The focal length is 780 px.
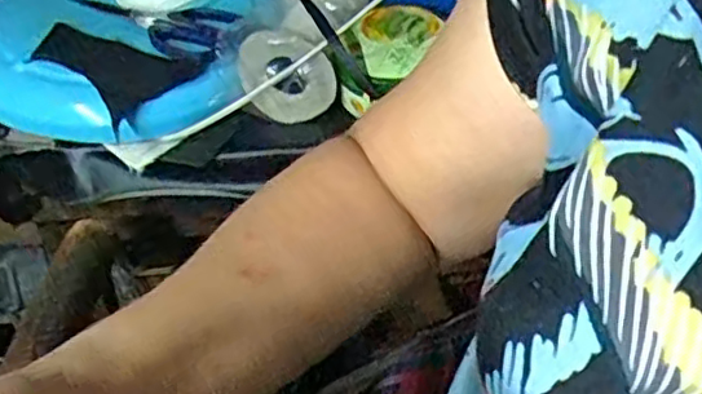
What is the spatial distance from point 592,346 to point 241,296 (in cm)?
14.3

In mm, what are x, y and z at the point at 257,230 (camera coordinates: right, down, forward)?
(-42, 15, 346)

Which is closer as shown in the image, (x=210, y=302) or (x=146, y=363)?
(x=146, y=363)

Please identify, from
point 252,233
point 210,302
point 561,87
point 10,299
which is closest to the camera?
point 561,87

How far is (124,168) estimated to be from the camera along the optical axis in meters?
0.649

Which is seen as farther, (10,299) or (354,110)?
(10,299)

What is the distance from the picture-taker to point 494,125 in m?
0.300

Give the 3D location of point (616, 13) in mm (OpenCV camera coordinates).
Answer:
(76, -53, 224)

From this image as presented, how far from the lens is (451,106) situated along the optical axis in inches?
12.31

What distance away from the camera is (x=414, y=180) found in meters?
0.346

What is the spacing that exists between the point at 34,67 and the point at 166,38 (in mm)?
113

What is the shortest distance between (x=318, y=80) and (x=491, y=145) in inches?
13.63

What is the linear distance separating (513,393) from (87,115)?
49.4cm

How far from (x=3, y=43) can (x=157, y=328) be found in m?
0.511

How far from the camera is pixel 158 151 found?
646 mm

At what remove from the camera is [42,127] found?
0.670m

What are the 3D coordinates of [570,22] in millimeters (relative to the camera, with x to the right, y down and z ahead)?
(67, -53, 237)

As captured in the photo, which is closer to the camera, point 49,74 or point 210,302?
point 210,302

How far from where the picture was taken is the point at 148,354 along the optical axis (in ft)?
0.932

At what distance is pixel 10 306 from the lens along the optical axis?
1000 mm

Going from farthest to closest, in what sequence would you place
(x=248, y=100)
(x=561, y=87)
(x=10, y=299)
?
1. (x=10, y=299)
2. (x=248, y=100)
3. (x=561, y=87)

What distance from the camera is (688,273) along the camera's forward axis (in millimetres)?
213
